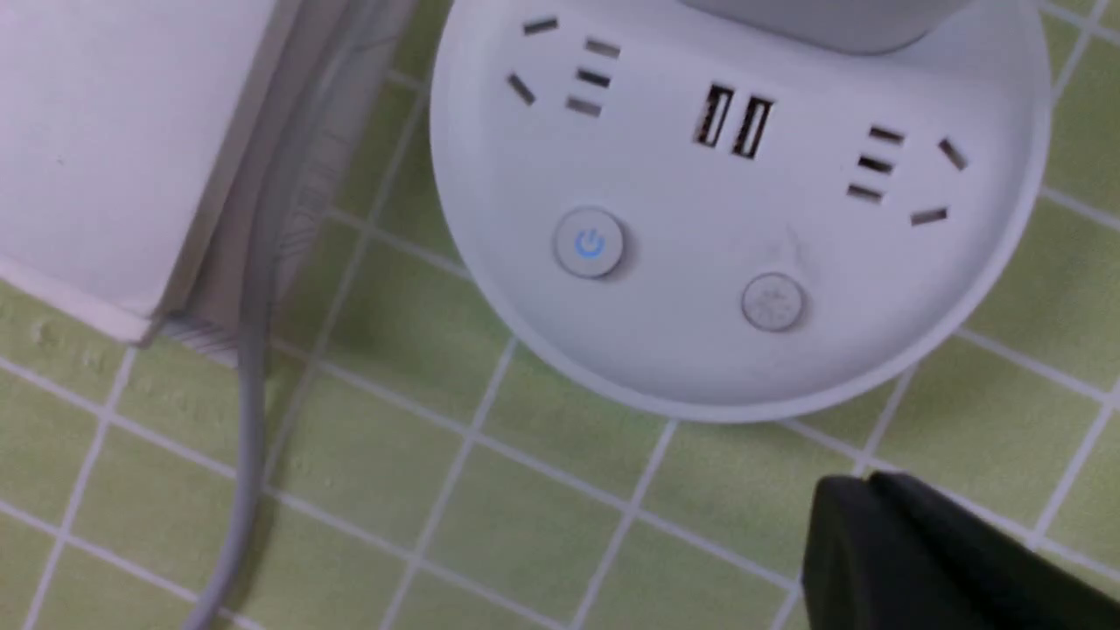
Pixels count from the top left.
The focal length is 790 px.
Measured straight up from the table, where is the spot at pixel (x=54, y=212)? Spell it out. Four centimetres.
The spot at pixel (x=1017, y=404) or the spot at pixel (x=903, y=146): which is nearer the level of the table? The spot at pixel (x=1017, y=404).
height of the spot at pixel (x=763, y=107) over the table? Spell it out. Three centimetres.
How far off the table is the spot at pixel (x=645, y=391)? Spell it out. Three centimetres.
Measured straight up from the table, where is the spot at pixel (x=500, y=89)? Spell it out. Three centimetres.
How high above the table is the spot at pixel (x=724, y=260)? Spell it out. Three centimetres.
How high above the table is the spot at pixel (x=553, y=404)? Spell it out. Zero centimetres.
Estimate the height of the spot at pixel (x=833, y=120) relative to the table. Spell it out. Three centimetres.
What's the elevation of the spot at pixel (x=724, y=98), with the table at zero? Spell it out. Three centimetres.
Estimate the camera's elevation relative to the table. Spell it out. Twenty-one centimetres.
